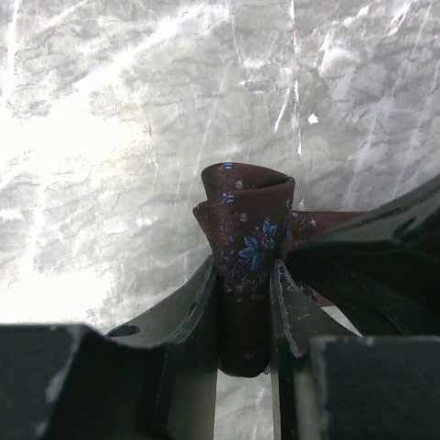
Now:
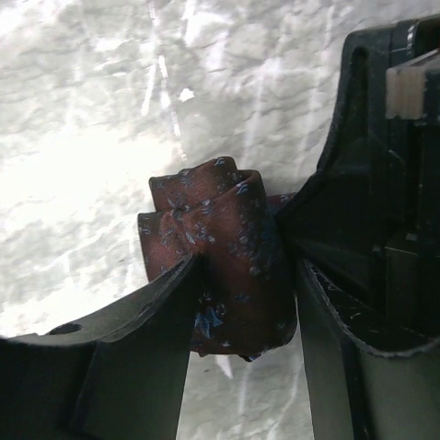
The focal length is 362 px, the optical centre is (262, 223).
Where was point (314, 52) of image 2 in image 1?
[421, 96]
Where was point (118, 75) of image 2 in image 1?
[257, 92]
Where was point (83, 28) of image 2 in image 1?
[233, 46]
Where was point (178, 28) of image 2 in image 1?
[315, 58]
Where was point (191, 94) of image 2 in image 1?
[316, 119]
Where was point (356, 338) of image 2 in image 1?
on the gripper
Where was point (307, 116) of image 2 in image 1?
[407, 152]
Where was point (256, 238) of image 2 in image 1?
moved
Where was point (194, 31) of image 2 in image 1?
[328, 63]
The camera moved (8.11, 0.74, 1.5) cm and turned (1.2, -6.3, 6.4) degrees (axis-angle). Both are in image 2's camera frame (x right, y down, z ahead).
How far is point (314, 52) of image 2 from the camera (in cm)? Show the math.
Same point in image 1: (421, 96)
Lens distortion: small
With the camera's turn undone = (421, 96) rotated by (-1.2, 6.3, -6.4) degrees = (454, 78)
Disparity in x = 454 − 314 = 140 px
Pixels from centre = 454 − 262 = 192 px
Depth = (focal length × move right − pixels from centre × move ahead) ÷ disparity = (362 × 8.11 − 192 × 1.5) ÷ 140 = (2935.82 − 288) ÷ 140 = 2647.82 ÷ 140 = 18.9 cm
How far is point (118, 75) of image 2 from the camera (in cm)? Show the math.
Same point in image 1: (257, 92)
Lens distortion: small
With the camera's turn undone = (257, 92) rotated by (-1.2, 6.3, -6.4) degrees = (283, 99)
Disparity in x = 283 − 118 = 165 px
Pixels from centre = 283 − 262 = 21 px
Depth = (focal length × move right − pixels from centre × move ahead) ÷ disparity = (362 × 8.11 − 21 × 1.5) ÷ 165 = (2935.82 − 31.5) ÷ 165 = 2904.32 ÷ 165 = 17.6 cm
